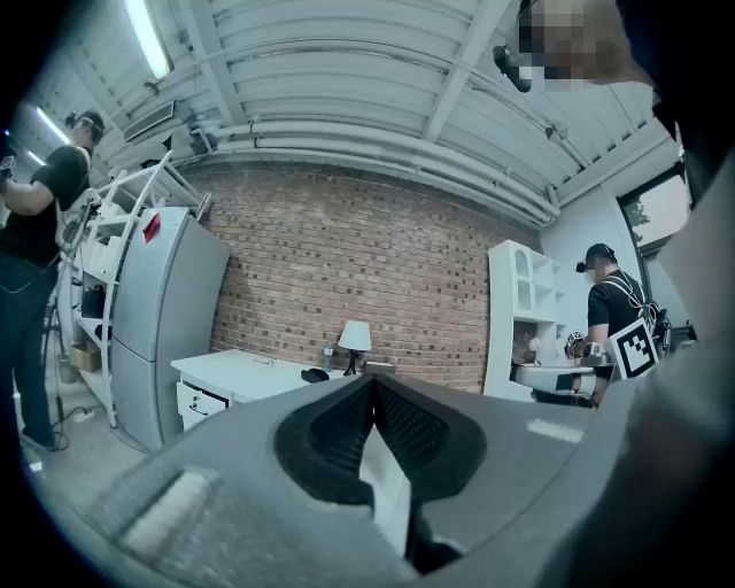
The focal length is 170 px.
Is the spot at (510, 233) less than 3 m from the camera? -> yes
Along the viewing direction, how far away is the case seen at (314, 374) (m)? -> In this image, the depth of the case seen at (314, 374) is roughly 0.81 m.
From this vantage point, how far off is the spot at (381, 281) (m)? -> From the lens, the spot at (381, 281) is about 1.32 m away.
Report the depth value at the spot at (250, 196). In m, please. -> The photo places the spot at (250, 196) at a depth of 1.30 m.
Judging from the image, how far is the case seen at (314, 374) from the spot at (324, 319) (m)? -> The segment joining the case seen at (314, 374) and the spot at (324, 319) has a length of 0.46 m.
